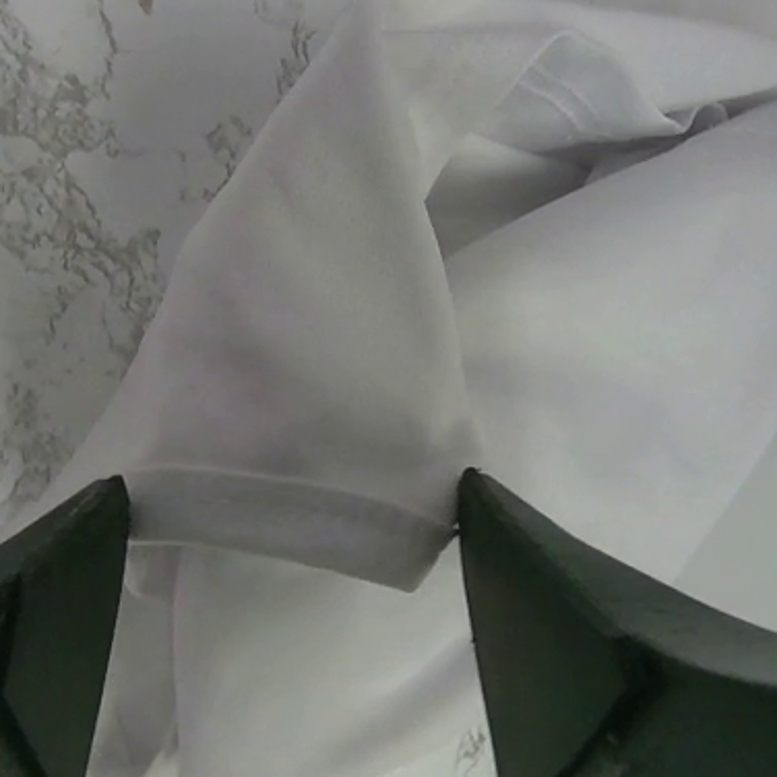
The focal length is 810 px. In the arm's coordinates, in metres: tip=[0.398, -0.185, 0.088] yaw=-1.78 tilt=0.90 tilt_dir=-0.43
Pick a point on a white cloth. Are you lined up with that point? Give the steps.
White cloth: pixel (670, 205)
Going straight down, the gripper lands at: (289, 497)
Offset right in the picture ≈ 0.090 m
Offset up in the picture ≈ 0.061 m
Picture right, in the arm's axes = (cos(yaw), sin(yaw)) = (cos(-1.78), sin(-1.78)) = (-0.208, -0.978)
Picture up, in the arm's axes = (-sin(yaw), cos(yaw)) = (0.978, -0.208)
Move = offset right × picture right + offset up × picture up = 0.090 × (-0.208, -0.978) + 0.061 × (0.978, -0.208) = (0.041, -0.101) m
New position = tip + move = (0.398, -0.185) + (0.041, -0.101) = (0.439, -0.286) m
Distance to move = √(0.041² + (-0.101)²) = 0.109 m
Lined up (within 0.02 m)? 0.109 ≥ 0.02, so no
